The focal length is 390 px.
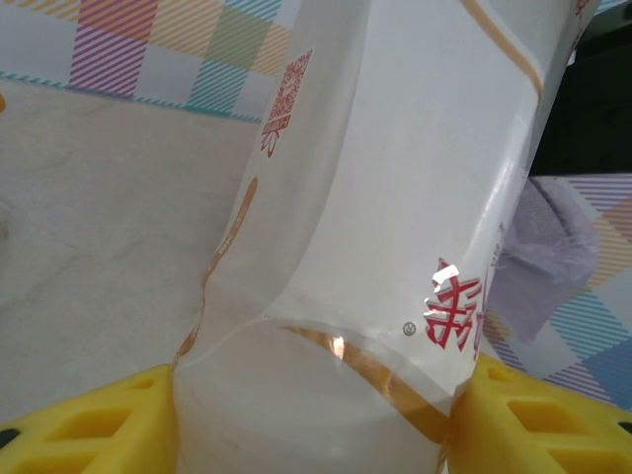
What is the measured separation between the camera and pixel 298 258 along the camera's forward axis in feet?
0.215

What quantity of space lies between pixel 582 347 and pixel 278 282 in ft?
2.495

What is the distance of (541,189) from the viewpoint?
14.78 inches

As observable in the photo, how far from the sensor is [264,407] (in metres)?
0.063

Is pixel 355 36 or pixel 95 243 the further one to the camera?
pixel 95 243

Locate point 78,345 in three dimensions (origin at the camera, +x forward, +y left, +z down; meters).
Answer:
(0.329, 0.199, 0.091)

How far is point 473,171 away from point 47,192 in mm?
454

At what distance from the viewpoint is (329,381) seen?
0.062m

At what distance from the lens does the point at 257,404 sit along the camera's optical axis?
6.3 centimetres

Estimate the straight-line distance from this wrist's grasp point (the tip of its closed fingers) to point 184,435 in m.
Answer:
0.032

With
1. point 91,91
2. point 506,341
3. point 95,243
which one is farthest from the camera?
point 506,341

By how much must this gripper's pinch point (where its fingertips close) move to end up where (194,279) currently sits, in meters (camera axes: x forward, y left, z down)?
(0.341, 0.131, 0.011)

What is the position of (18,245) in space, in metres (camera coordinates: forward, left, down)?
(0.354, 0.269, 0.007)

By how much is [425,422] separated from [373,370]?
1.5 centimetres

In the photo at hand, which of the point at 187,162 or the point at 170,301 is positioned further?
the point at 187,162

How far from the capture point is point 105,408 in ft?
0.228

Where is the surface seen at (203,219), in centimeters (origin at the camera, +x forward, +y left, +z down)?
(50.0, 13.7, -2.4)

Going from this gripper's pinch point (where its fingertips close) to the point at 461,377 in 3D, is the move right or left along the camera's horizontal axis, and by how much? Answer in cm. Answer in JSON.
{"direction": "right", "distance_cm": 2.7}

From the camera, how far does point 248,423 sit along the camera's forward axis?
6.3 cm

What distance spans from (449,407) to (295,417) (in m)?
0.031

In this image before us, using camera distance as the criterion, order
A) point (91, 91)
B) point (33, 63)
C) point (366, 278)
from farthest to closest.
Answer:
point (91, 91), point (33, 63), point (366, 278)

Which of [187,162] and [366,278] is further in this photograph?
[187,162]

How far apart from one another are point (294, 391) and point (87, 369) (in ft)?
1.073

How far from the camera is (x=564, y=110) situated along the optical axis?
14.9cm

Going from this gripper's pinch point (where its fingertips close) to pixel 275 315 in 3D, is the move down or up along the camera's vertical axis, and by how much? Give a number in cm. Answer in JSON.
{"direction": "up", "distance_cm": 2.2}

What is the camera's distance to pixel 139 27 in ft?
1.724

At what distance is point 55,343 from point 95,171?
21.9cm
